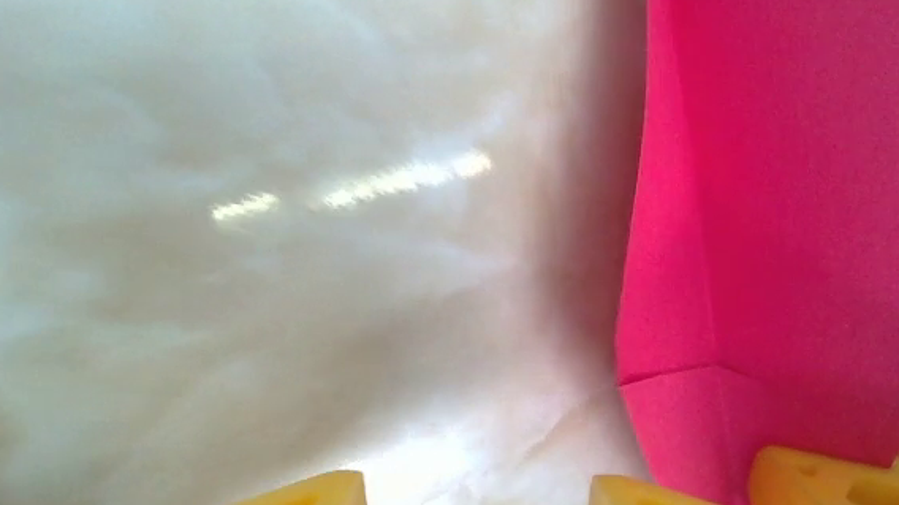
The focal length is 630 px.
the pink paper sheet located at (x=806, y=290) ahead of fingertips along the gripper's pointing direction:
3.7 centimetres
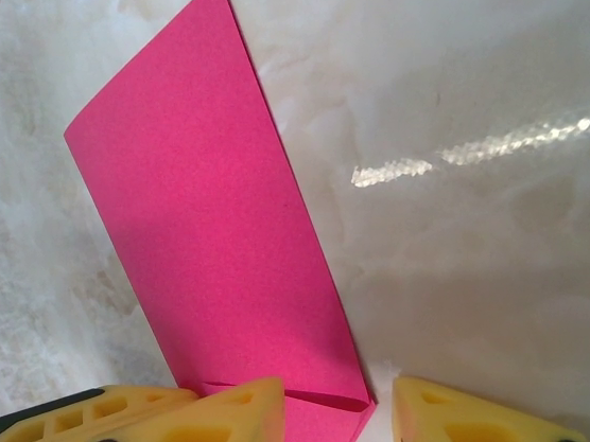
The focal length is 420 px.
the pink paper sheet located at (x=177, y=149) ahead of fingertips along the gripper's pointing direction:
4.5 centimetres
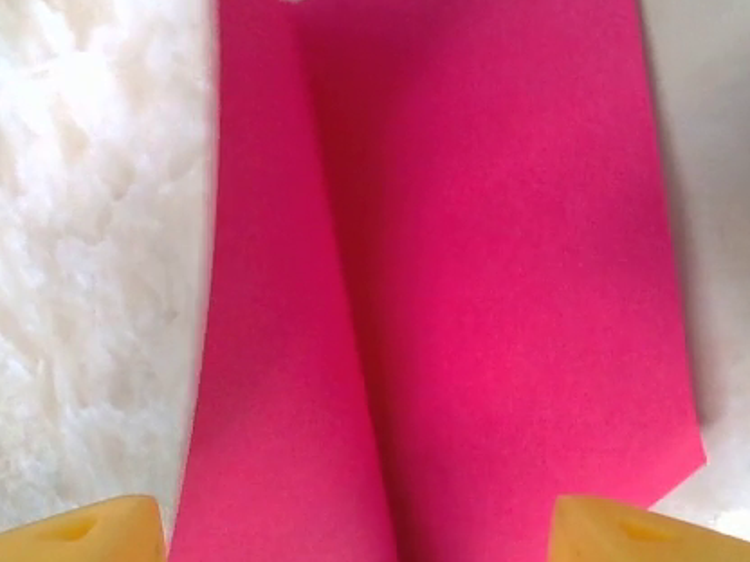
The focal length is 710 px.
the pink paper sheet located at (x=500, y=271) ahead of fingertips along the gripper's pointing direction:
5.7 centimetres
